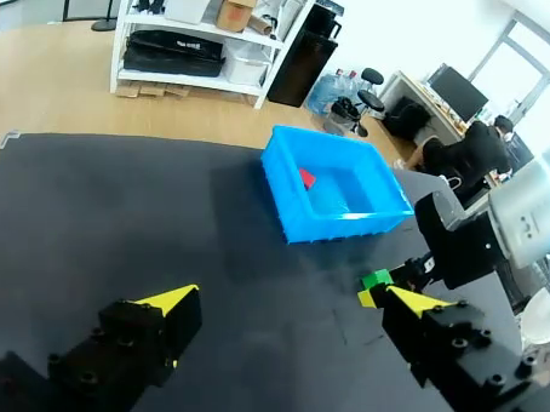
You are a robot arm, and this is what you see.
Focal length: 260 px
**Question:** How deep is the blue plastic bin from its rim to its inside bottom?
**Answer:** roughly 6.8 centimeters

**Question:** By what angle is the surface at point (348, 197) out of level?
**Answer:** roughly 1°

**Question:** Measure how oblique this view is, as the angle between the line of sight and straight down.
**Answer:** roughly 44°

